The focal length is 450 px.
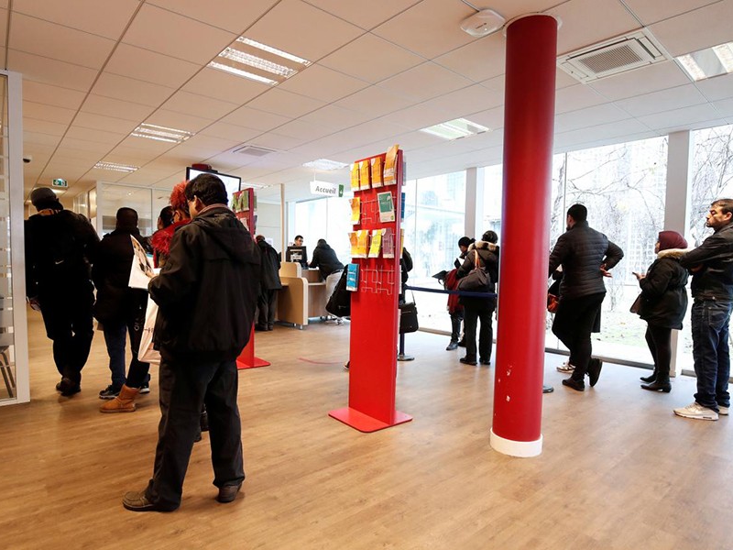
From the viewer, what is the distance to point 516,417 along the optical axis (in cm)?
281

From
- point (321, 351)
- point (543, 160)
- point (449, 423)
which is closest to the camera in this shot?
point (543, 160)

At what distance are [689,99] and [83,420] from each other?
5.70 metres

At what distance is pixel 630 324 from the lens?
231 inches

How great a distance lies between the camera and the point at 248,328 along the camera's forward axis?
79.8 inches

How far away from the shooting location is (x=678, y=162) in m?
5.09

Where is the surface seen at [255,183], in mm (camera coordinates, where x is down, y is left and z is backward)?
(-1929, 2360, -9606)

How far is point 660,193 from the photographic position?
18.4 feet

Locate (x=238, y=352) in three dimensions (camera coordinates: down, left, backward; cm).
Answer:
(35, 58, -207)

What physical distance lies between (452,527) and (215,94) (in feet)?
13.5

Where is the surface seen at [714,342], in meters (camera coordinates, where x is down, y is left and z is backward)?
(0.51, -2.62, -3.45)

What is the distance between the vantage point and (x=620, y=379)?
15.1 ft

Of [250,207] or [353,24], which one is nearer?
[353,24]

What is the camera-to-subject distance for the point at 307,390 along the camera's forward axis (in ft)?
13.2

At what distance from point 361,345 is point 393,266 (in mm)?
672

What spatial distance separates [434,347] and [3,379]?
4.53 m

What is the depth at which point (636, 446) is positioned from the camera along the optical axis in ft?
9.70

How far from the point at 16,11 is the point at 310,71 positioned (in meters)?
2.00

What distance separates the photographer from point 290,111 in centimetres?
487

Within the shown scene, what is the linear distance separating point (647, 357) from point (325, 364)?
3.85 metres

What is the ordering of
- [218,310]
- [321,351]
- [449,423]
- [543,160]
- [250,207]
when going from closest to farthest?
[218,310]
[543,160]
[449,423]
[250,207]
[321,351]

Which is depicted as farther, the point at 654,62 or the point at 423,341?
the point at 423,341

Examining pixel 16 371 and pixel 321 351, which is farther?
pixel 321 351
